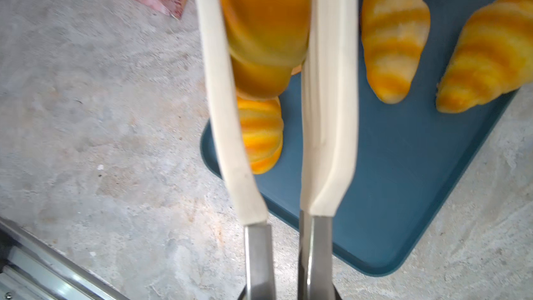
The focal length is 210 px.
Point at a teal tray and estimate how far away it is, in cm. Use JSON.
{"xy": [419, 146], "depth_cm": 23.9}
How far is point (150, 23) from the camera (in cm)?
26.4
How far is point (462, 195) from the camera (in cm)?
24.2
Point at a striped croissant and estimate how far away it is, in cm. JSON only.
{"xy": [503, 55], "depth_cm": 18.9}
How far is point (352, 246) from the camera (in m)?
0.253
